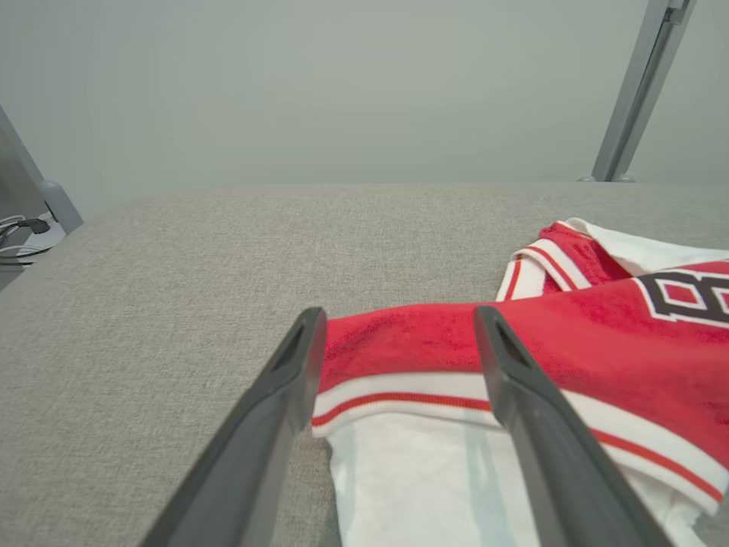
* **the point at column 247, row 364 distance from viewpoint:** 7.7 in.
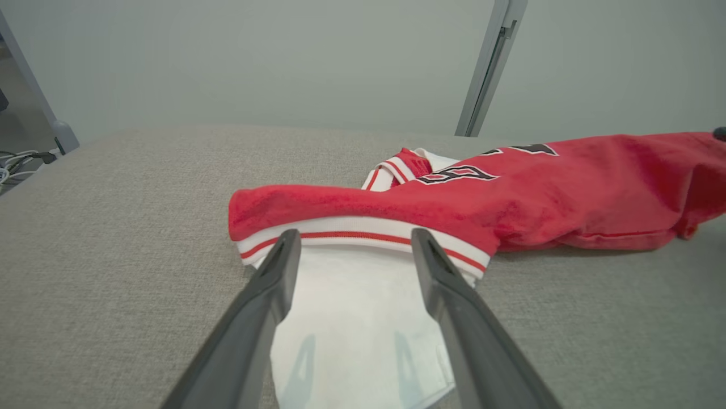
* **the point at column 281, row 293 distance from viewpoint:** 3.1 in.
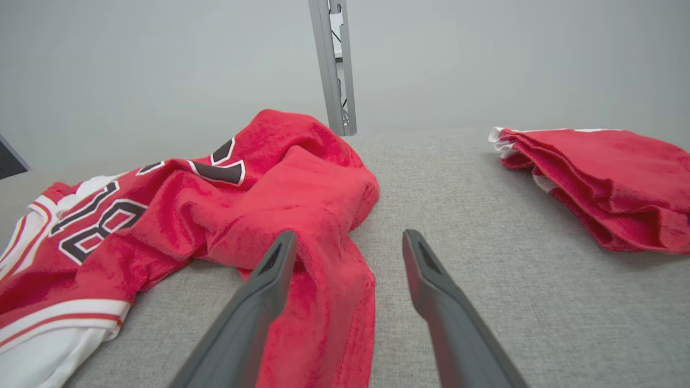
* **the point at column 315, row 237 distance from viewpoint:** 5.3 in.
